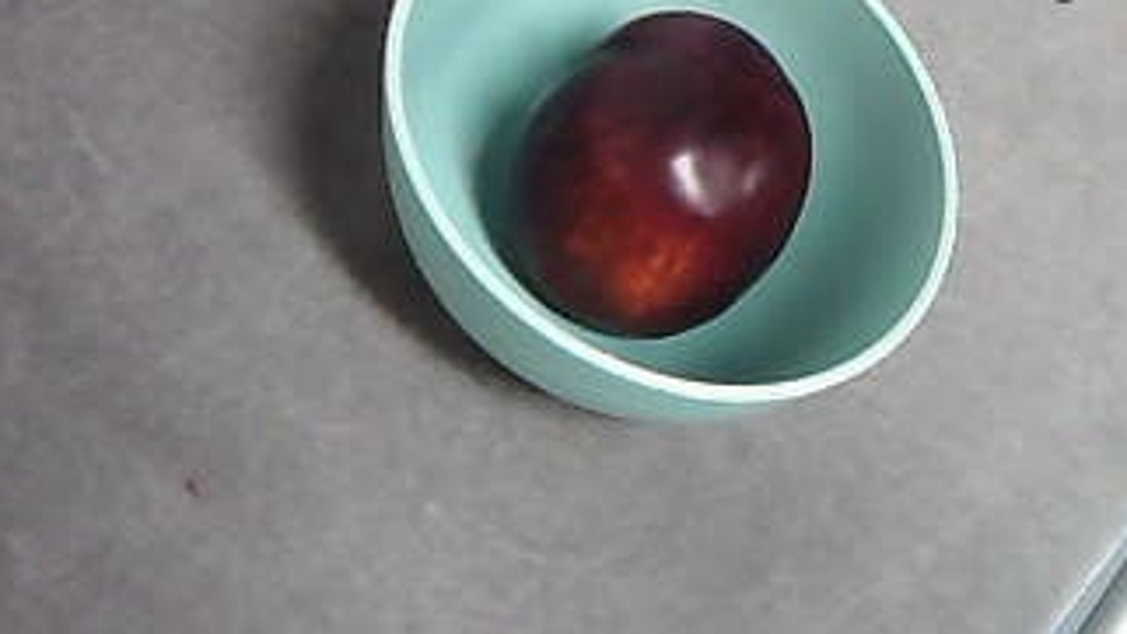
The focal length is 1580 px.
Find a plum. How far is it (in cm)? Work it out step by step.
Location: (659, 173)
Endpoints: (566, 89), (763, 273)
Span in the image = sqrt((763 - 566)^2 + (273 - 89)^2) = 270 px
True span ≈ 5.4 cm
Distance from the camera = focal length * true span / span in the image = 1580 * 5.4 / 270 = 31.6 cm
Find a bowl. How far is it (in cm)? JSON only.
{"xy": [894, 120], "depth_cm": 34.6}
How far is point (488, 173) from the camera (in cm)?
34.5
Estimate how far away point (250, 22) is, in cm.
34.4
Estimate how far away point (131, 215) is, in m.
0.315
